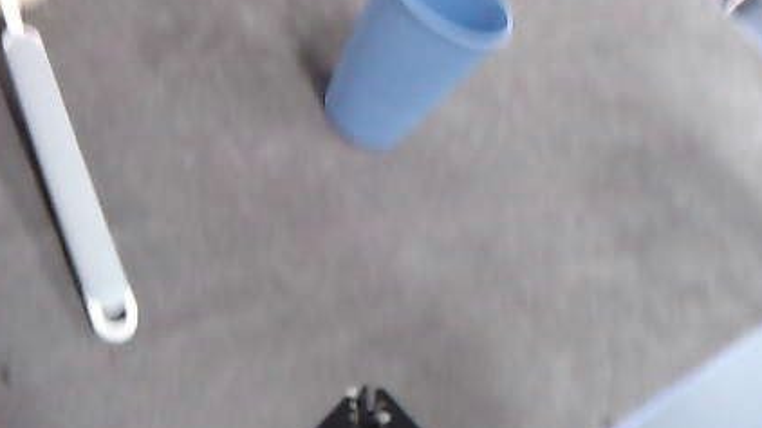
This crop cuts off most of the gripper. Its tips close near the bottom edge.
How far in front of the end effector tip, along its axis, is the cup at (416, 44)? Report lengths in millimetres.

About 342 mm.

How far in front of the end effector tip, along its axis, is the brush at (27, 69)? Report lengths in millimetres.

About 285 mm.

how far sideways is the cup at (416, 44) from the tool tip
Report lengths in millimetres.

26 mm right.

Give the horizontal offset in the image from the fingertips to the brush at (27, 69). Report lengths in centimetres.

16.2 cm left.

